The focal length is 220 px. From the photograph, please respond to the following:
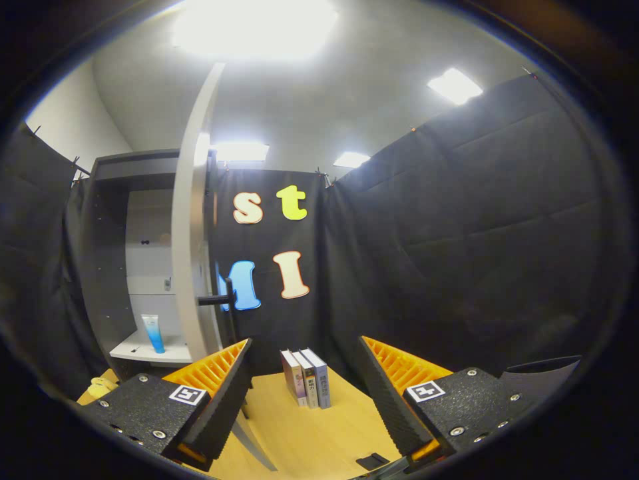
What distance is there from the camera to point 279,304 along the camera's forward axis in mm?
1400

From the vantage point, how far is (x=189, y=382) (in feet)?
0.23

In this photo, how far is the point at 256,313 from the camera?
1316mm

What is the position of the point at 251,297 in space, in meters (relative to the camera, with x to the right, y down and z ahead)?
(-0.444, 0.434, 1.343)

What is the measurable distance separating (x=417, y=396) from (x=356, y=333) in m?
1.39

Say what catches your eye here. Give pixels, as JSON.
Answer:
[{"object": "blue tube", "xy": [153, 333]}, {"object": "cabinet door", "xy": [190, 227]}]

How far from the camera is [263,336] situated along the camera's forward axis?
4.159 ft

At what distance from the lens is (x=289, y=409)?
49.8cm

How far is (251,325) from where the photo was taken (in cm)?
127.3

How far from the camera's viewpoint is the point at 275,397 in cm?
57.2

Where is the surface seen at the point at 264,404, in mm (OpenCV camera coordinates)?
(-180, 640, 519)

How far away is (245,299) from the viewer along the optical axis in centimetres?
132.1
